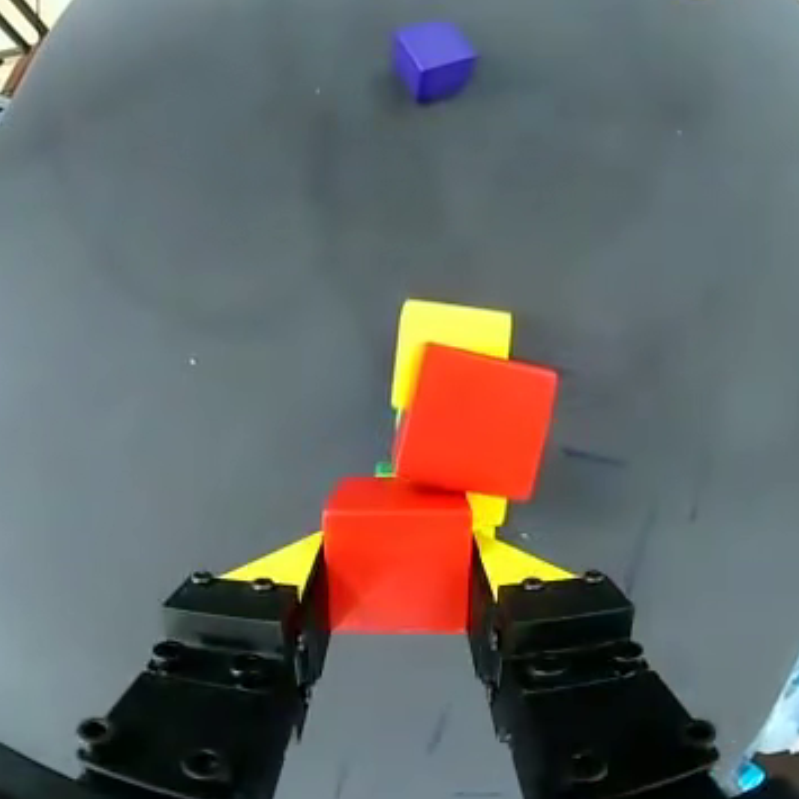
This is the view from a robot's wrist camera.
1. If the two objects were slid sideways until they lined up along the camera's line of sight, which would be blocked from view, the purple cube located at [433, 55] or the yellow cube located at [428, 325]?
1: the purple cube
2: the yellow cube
1
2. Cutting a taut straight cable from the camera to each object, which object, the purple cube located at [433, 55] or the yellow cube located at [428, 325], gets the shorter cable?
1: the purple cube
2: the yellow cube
2
